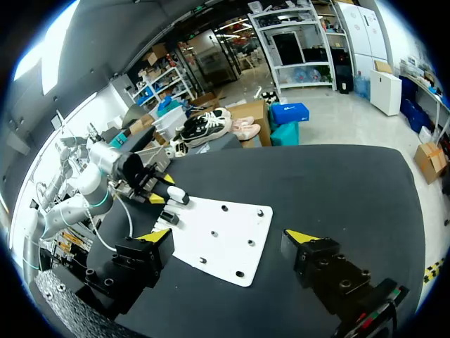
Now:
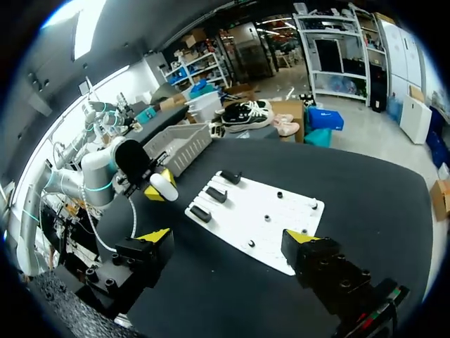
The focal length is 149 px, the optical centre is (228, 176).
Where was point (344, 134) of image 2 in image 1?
[312, 123]
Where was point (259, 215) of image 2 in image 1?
[207, 231]
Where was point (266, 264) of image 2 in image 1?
[219, 278]
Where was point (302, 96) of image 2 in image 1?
[264, 95]
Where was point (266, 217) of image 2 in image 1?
[213, 233]
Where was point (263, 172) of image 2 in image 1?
[212, 186]
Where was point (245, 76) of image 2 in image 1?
[210, 84]
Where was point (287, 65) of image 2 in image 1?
[250, 65]
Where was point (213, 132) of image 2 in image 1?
[177, 150]
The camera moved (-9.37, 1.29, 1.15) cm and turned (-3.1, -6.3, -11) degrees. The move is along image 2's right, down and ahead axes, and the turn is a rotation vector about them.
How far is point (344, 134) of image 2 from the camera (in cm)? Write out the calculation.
In image 1: (312, 123)
Lens distortion: too large to triangulate
Depth by eye ≈ 137.3 cm
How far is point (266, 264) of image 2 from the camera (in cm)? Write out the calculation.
In image 1: (219, 278)
Lens distortion: too large to triangulate
Depth by eye ≈ 22.6 cm
